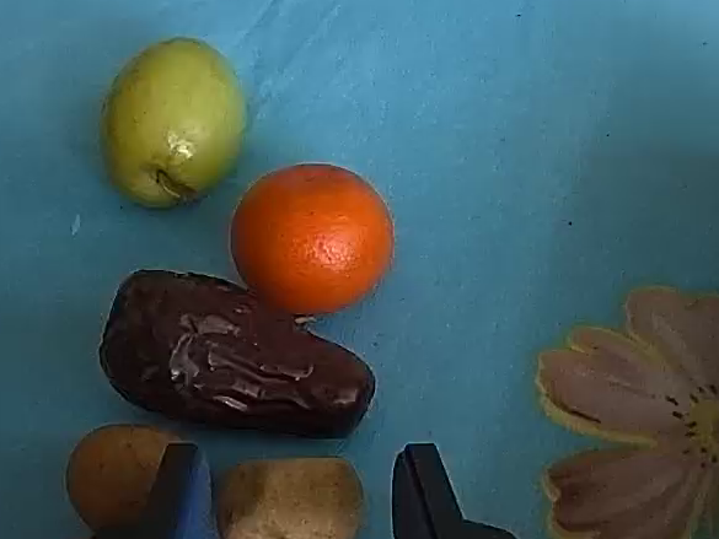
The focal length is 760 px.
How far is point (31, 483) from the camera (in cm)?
15.3
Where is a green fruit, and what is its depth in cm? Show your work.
Location: (176, 113)
Edges: (101, 123), (245, 123)
Size in the image = 245 − 101 = 144 px
Real size ≈ 3.7 cm
Depth = focal length × real size ÷ size in the image = 760 × 3.7 ÷ 144 = 19.5 cm
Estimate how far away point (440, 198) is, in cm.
18.6
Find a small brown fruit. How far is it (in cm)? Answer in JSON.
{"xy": [285, 517], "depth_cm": 12.4}
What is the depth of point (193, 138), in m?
0.184
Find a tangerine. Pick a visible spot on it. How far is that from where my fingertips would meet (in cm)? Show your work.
Where the fingertips would meet: pixel (299, 481), depth ≈ 12.9 cm
Tangerine: pixel (312, 230), depth ≈ 15.8 cm
Ahead = object depth − fingertip depth = 15.8 − 12.9 = 2.9 cm
Right of the fingertips ≈ 0.3 cm
Down from the fingertips ≈ -4.6 cm
Straight-line distance = √(ahead² + right² + down²) = √(2.9² + 0.3² + (-4.6)²) = 5.4 cm
